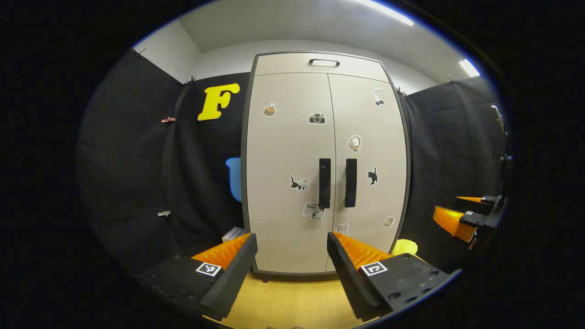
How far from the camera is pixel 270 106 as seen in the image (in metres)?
0.41

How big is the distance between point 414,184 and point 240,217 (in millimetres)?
1068

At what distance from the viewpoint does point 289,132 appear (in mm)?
402

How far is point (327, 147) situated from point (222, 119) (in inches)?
29.45

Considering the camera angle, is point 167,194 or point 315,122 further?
point 167,194

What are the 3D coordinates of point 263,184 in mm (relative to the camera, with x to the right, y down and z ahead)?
(-79, 56, 404)

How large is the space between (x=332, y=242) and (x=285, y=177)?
0.949 feet

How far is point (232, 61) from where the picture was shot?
90.0cm

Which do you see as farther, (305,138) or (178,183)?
(178,183)

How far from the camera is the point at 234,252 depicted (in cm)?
9.8

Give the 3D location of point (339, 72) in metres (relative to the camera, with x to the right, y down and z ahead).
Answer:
(0.167, -0.377, 0.397)

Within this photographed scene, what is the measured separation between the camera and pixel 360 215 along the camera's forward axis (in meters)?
0.38

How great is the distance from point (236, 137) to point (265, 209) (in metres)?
0.60

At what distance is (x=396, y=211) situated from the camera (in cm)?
36.6

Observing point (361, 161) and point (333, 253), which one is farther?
point (361, 161)

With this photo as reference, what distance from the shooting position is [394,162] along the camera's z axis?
1.182 feet

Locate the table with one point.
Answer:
[293, 297]

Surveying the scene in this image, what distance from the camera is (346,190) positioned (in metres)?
0.35

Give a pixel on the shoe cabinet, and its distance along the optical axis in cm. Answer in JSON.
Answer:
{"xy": [293, 159], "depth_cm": 40.1}
